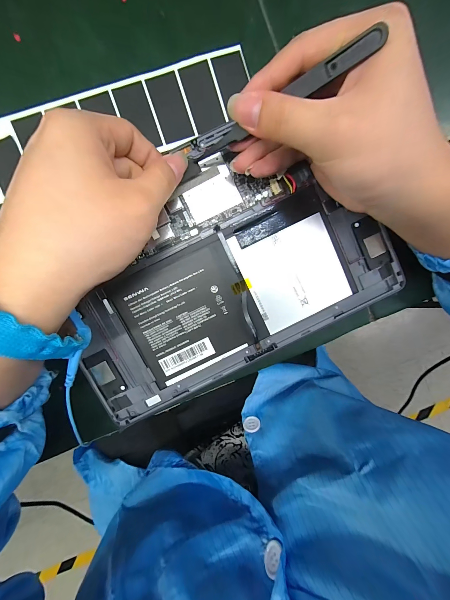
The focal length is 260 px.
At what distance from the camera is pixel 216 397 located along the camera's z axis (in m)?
0.399

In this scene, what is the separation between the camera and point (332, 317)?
20.5cm

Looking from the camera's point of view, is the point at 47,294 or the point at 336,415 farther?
the point at 336,415

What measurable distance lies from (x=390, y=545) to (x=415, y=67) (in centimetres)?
27.7

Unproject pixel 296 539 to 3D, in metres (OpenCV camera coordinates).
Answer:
(0.052, 0.175, 0.188)

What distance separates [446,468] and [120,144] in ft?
0.953

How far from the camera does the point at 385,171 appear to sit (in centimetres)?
13.3

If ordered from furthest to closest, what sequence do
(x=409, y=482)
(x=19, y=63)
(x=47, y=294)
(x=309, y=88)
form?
1. (x=19, y=63)
2. (x=409, y=482)
3. (x=309, y=88)
4. (x=47, y=294)

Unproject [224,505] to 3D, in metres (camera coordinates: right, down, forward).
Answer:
(0.000, 0.183, 0.229)

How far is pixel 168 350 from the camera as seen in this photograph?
0.663ft

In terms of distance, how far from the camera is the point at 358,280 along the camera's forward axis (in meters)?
0.206

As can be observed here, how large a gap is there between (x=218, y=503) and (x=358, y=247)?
0.832ft

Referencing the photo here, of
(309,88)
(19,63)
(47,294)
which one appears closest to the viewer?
(47,294)

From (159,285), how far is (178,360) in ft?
0.199

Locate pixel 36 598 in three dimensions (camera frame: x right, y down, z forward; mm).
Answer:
(-151, 240, 206)

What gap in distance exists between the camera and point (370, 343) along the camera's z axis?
1.050 m

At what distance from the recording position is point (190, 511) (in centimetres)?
23.3

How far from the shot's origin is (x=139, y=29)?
0.196 meters

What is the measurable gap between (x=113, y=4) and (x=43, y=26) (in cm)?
5.5

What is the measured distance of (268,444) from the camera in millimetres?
274

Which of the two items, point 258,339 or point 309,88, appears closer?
point 309,88

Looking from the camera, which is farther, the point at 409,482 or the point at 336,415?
the point at 336,415

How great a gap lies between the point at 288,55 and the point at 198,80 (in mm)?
101
